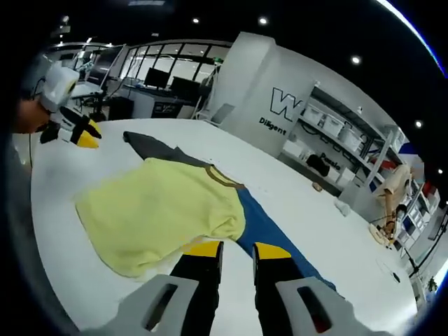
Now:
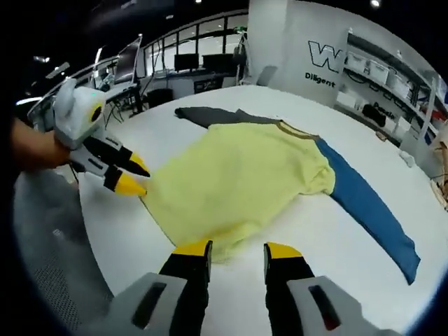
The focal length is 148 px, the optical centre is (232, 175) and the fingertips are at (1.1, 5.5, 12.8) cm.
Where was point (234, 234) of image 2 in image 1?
[141, 256]
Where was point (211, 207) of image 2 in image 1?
[125, 230]
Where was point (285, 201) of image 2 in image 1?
[186, 241]
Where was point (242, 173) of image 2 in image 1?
[156, 210]
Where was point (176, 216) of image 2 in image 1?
[100, 230]
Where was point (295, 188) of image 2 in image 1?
[198, 231]
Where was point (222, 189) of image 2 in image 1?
[137, 218]
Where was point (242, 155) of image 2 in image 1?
[163, 192]
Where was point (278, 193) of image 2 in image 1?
[181, 233]
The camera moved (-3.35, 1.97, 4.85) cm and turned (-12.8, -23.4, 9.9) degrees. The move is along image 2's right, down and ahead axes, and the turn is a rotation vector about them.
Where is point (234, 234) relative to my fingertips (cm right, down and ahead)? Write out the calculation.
Same point in image 1: (141, 256)
Lens distortion: too large to triangulate
Depth ≈ 13.4 cm
Right of the camera ≈ 0.2 cm
Down from the camera ≈ 5.6 cm
From the fingertips = (right, down, depth) − fingertips = (0.2, 5.6, 13.4) − (1.1, 5.5, 12.8) = (-0.9, 0.1, 0.6) cm
Between the fingers? maybe
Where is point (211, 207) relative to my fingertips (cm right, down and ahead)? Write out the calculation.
Same point in image 1: (125, 230)
Lens distortion: too large to triangulate
Depth ≈ 16.6 cm
Right of the camera ≈ -2.5 cm
Down from the camera ≈ 3.7 cm
From the fingertips = (right, down, depth) − fingertips = (-2.5, 3.7, 16.6) − (1.1, 5.5, 12.8) = (-3.6, -1.8, 3.8) cm
Between the fingers? no
